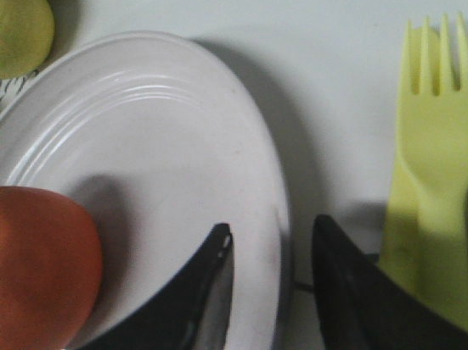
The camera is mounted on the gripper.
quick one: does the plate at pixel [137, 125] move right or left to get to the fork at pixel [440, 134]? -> right
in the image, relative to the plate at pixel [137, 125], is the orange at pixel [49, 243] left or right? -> left
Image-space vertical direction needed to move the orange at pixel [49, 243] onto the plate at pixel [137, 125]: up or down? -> up
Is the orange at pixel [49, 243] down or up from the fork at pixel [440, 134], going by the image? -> down
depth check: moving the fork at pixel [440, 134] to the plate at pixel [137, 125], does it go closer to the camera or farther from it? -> farther
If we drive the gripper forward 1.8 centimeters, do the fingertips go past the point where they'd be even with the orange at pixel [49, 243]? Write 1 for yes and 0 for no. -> 0
